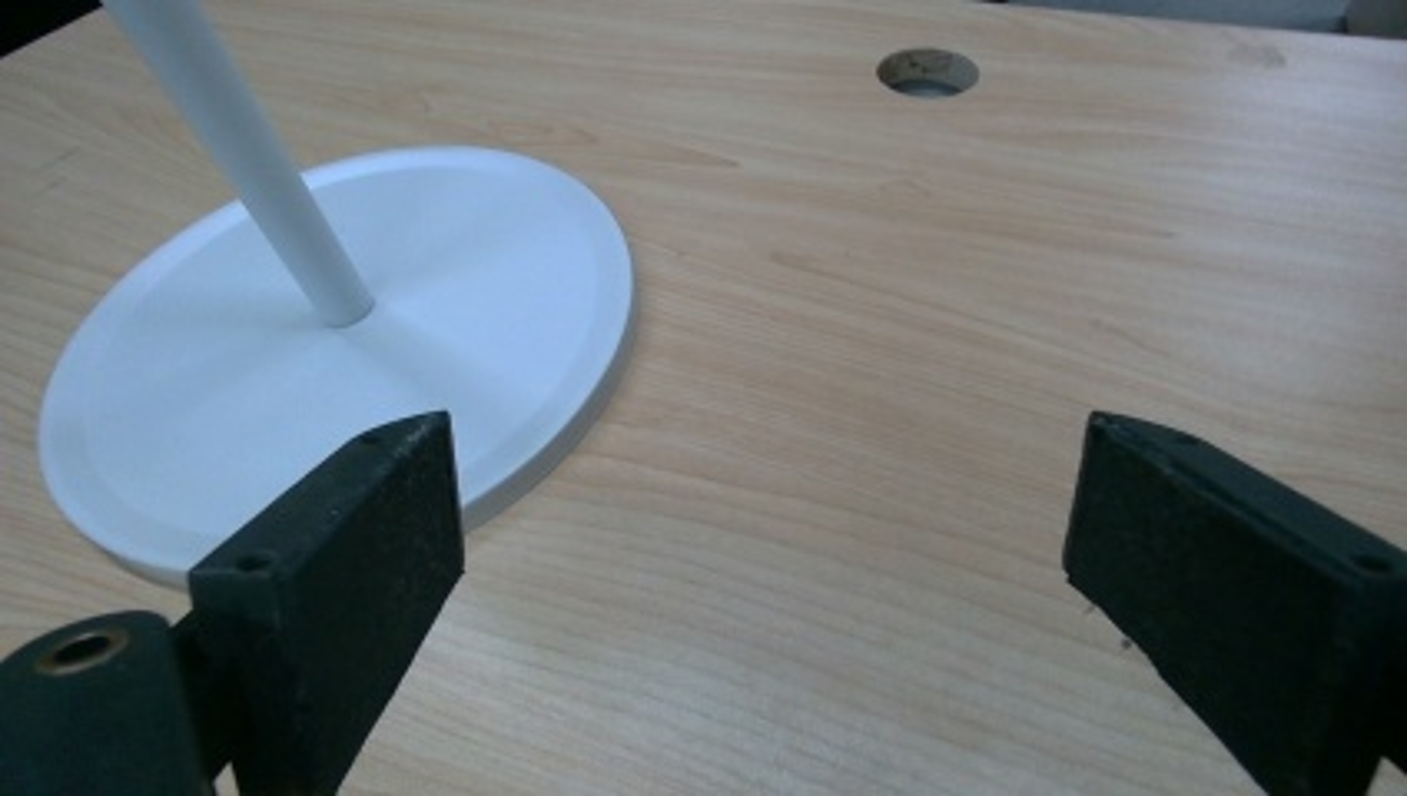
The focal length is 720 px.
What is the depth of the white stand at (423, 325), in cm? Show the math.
Actual size ≈ 20.4 cm
Endpoints: (46, 398), (633, 285)
Size in pixels = √((633 − 46)² + (398 − 285)²) = 598 px
Distance from the camera = focal length × actual size ÷ size in pixels = 720 × 20.4 ÷ 598 = 24.6 cm
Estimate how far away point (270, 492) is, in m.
0.215
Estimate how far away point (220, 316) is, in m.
0.266
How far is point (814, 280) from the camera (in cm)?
27.1
